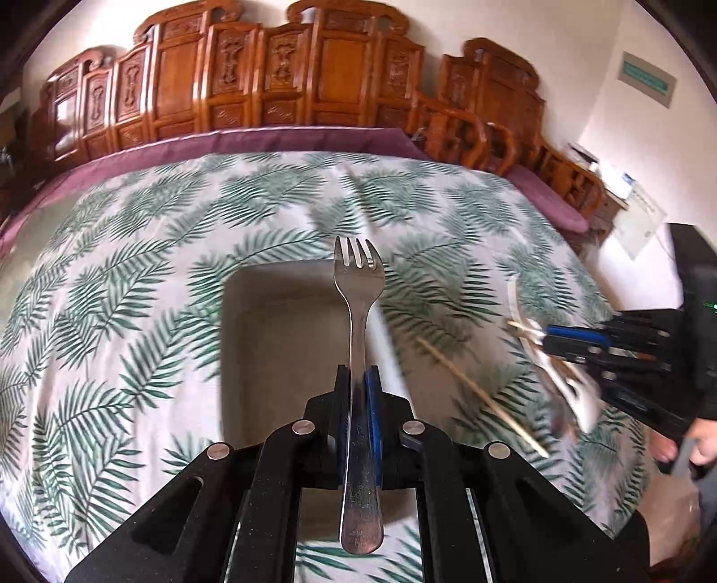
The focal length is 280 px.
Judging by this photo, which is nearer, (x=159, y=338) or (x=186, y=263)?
(x=159, y=338)

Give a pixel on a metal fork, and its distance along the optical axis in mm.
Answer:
(359, 323), 137 mm

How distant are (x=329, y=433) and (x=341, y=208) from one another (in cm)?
35.6

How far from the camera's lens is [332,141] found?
0.84 meters

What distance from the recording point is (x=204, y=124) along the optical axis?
2.719 ft

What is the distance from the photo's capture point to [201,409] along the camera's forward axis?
189 mm

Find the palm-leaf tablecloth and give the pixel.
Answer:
(135,278)

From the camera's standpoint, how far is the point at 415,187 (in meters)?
0.47

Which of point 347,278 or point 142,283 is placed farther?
point 142,283

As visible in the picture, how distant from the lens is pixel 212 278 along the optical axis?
271mm

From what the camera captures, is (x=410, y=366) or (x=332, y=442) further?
(x=410, y=366)

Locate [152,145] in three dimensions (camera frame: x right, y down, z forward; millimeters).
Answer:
(-831, -643, 737)

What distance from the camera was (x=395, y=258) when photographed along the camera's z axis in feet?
1.11

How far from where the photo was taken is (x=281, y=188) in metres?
0.40

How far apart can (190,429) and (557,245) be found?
26.93 inches

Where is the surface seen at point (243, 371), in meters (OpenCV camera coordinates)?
(-0.096, 0.056, 0.212)

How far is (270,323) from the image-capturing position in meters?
0.25

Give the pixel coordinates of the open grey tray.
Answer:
[278, 350]

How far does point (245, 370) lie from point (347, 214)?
26.1 cm

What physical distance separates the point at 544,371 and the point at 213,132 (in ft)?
4.06
